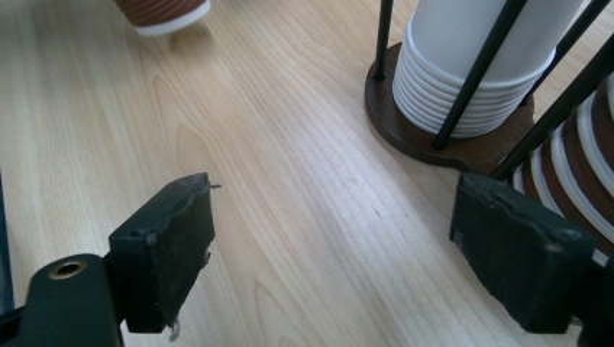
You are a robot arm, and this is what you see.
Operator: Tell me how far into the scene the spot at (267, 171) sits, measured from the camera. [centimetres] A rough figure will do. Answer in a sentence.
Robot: Along the camera's viewing axis, the spot at (267, 171) is 20 centimetres out.
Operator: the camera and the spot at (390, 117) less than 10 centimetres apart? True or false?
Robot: False.
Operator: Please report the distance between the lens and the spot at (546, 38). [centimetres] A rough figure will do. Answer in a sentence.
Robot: The camera sees the spot at (546, 38) at a depth of 13 centimetres.
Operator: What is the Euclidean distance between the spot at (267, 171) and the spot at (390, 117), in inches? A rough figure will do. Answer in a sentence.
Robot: The segment joining the spot at (267, 171) and the spot at (390, 117) has a length of 3 inches.
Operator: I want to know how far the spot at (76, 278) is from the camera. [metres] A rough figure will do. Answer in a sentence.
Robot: The camera is separated from the spot at (76, 278) by 0.06 metres.
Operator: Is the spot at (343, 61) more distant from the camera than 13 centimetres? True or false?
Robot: True.
